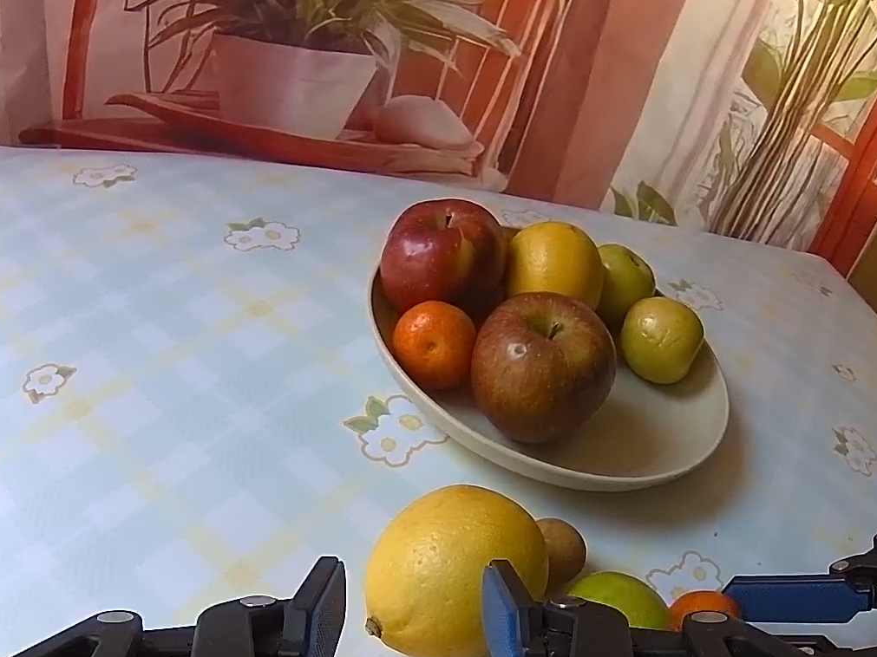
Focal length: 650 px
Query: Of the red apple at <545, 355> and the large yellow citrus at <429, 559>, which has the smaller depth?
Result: the large yellow citrus
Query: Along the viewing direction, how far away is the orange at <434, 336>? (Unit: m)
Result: 0.283 m
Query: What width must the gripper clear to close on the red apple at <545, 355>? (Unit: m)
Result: 0.065 m
